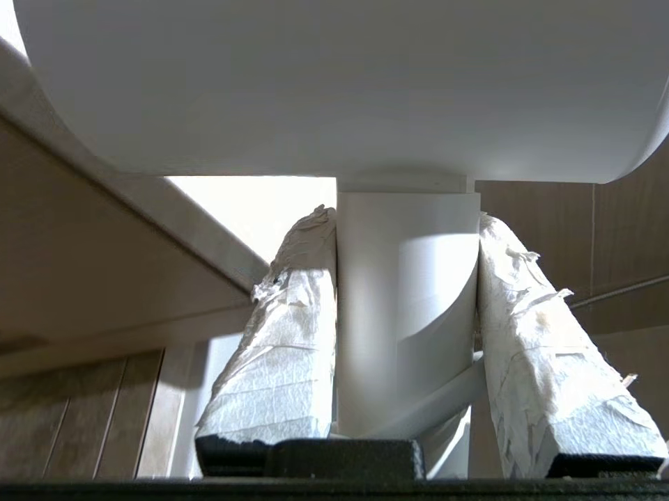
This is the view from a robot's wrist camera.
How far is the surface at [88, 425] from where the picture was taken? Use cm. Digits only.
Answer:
57.7
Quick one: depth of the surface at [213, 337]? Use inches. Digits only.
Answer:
21.6
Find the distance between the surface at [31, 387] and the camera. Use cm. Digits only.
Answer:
64.6
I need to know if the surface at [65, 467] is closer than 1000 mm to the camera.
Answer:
Yes
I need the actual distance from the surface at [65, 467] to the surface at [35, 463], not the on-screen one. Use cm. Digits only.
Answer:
5.1
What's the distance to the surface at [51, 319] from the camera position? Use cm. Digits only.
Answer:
50.7
